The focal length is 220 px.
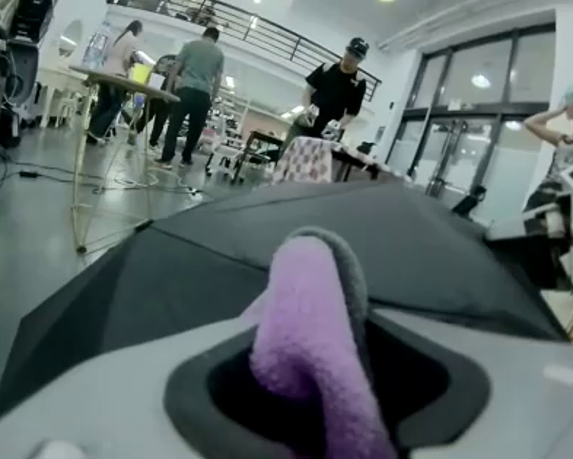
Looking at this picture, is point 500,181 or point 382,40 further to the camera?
point 382,40

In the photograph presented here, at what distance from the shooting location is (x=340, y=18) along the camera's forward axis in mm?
4163

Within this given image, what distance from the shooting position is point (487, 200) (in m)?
2.568

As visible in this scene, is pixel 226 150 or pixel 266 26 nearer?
pixel 226 150

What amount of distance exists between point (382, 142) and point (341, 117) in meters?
3.605

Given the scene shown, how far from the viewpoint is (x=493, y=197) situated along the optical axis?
247.5 cm

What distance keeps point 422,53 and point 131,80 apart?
6.432 metres

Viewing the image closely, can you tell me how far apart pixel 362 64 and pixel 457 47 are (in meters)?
2.551

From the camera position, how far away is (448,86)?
132.28 inches

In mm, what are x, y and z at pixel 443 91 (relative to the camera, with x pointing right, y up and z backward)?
(3405, 3001, -3462)

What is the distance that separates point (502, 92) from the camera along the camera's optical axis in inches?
87.47

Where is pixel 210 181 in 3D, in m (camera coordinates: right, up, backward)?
(-0.878, 0.537, -2.446)

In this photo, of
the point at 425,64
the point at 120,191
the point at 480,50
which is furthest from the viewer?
the point at 425,64

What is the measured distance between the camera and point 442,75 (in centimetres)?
340.4

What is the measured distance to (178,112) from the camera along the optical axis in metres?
2.202

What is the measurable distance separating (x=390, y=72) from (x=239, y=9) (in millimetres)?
4303

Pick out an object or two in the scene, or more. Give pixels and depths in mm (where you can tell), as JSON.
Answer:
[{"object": "hall", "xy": [191, 91], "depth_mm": 2099}, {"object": "canopy", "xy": [279, 248]}, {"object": "cloth", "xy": [314, 375]}]

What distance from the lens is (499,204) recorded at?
93.53 inches
